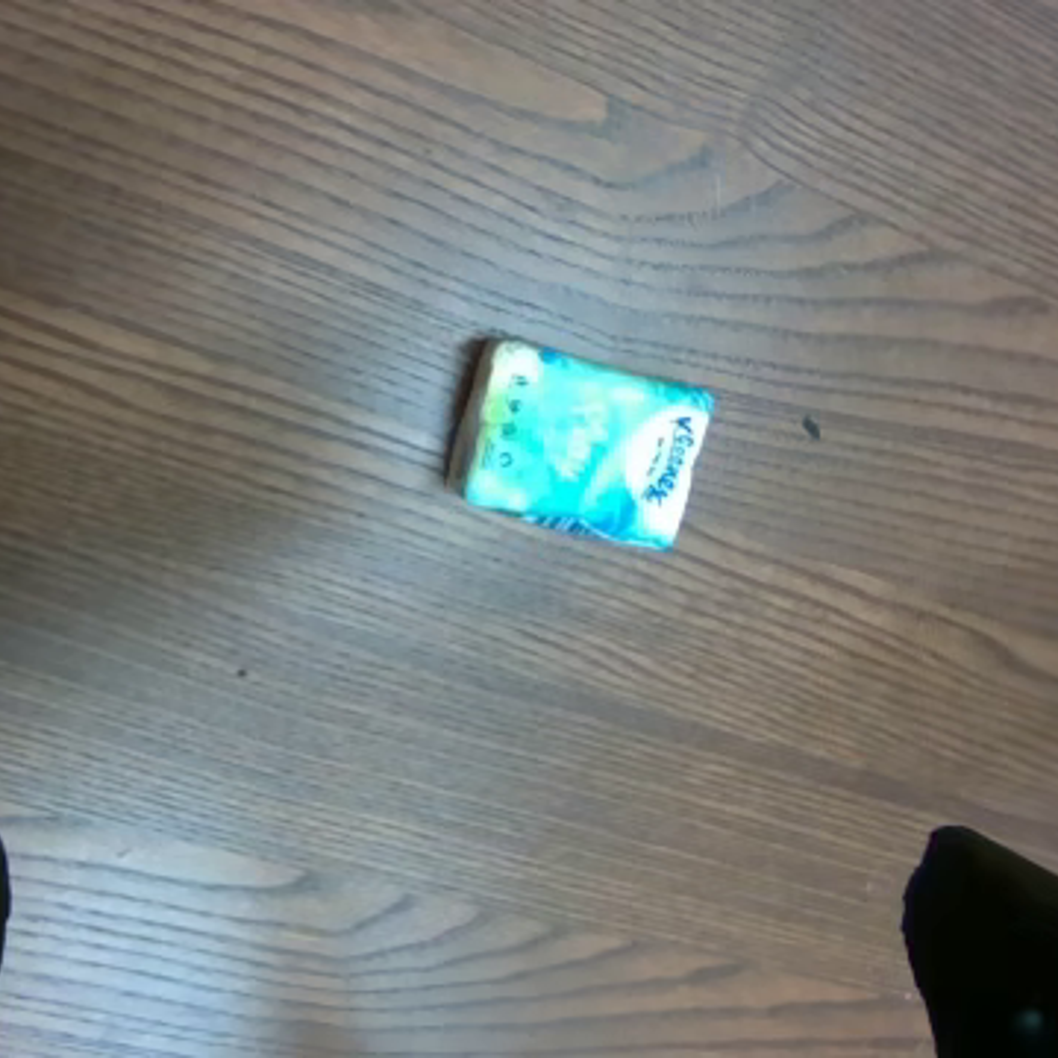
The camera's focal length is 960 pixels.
Prompt: How wide must the gripper open to fit around the green-and-teal packet seen at 577,436? In centimetres, please. No need to be exact.
Response: 5cm.

Prompt: Tell me the distance between the camera and the green-and-teal packet seen at 577,436. In centimetres, please. No need to be exact.
Response: 30cm.

Prompt: Okay, and how long is the green-and-teal packet seen at 577,436? In centimetres, please. No need to be exact.
Response: 7cm.

